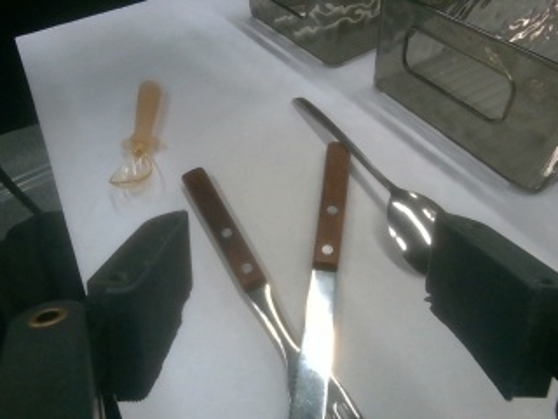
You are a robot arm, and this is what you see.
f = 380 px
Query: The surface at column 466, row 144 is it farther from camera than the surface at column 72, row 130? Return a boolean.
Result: false
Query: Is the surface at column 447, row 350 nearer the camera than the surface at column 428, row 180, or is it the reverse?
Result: the surface at column 447, row 350
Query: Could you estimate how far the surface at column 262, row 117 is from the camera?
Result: ~0.296 metres
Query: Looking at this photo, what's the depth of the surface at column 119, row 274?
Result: ~0.069 metres
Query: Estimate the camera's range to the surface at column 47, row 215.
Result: ~0.339 metres
